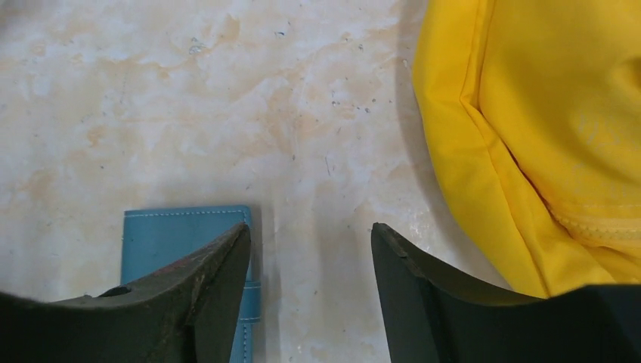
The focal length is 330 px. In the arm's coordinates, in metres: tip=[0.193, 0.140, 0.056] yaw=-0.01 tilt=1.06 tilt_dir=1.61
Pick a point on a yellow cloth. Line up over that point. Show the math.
Yellow cloth: at (528, 64)
Going straight down, the gripper lands at: (320, 233)
Offset right in the picture: about 0.098 m
Offset up in the picture: about 0.072 m
Picture right, in the arm's axes = (cos(yaw), sin(yaw)) = (cos(-0.01), sin(-0.01)) = (1.000, -0.010)
Picture up, in the arm's axes = (-sin(yaw), cos(yaw)) = (0.010, 1.000)
Move = offset right * picture right + offset up * picture up = 0.098 * (1.000, -0.010) + 0.072 * (0.010, 1.000) = (0.099, 0.071) m
Target = tip + move = (0.193, 0.140) + (0.099, 0.071) = (0.292, 0.211) m
Distance to move = sqrt(0.099^2 + 0.071^2) = 0.122 m
Lined up already (within 0.02 m)? 0.122 >= 0.02, so no
